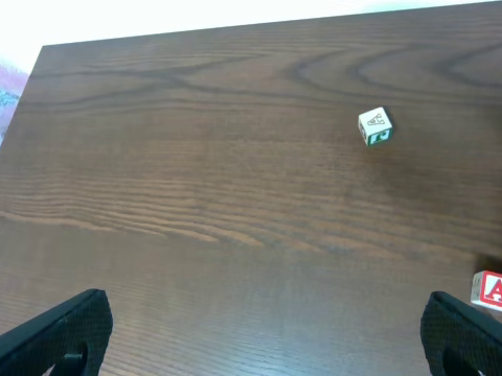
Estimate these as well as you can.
> If the image were flipped so that up becomes down, which side of the cube at (375, 125) would the block at (494, 296) be on, left or right?
right
> If this photo were printed as a transparency, would the block at (494, 296) appear on the right or left when viewed face-up?
right
> If the camera swivels sideways, in which direction, right or left, is the cube at (375, 125) lost before it is ever centred?
left
